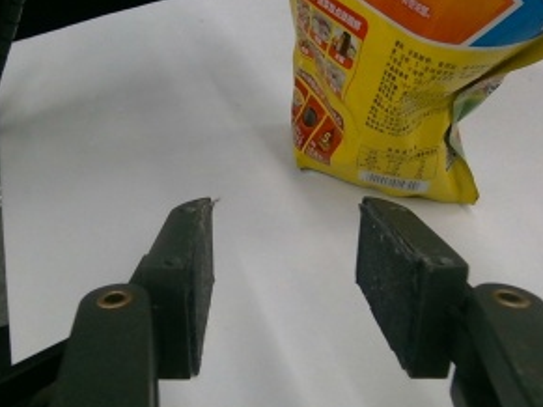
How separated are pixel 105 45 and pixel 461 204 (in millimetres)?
301

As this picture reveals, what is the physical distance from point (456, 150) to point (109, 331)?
178 mm

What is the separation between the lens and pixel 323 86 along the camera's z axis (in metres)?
0.19

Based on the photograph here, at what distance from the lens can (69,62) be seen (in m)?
0.33

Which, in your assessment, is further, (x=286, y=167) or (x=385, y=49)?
(x=286, y=167)

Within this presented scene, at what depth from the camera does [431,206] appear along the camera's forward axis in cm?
21.5

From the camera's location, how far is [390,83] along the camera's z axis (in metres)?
0.16

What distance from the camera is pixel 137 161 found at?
0.25 m

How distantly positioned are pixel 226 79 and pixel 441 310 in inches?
10.11

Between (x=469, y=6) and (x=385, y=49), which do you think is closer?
(x=469, y=6)

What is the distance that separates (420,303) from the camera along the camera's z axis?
75 millimetres

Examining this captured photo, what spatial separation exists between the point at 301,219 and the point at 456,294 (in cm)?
14.1

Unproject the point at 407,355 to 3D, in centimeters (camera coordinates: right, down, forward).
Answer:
(2.6, 3.0, 7.9)

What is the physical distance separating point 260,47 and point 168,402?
261 millimetres

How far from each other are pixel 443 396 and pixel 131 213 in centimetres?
17.3

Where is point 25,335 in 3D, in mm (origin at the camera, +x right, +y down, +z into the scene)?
(-114, 61, 181)

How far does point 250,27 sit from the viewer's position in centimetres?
34.3

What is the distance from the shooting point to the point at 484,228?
204 millimetres

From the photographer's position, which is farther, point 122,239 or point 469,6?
point 122,239

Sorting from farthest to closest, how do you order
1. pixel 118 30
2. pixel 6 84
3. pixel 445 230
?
pixel 118 30
pixel 6 84
pixel 445 230

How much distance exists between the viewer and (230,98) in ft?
0.93

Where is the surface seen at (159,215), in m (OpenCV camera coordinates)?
(-0.062, 0.007, 0.221)

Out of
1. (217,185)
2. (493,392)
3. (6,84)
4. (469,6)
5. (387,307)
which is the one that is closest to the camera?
(493,392)
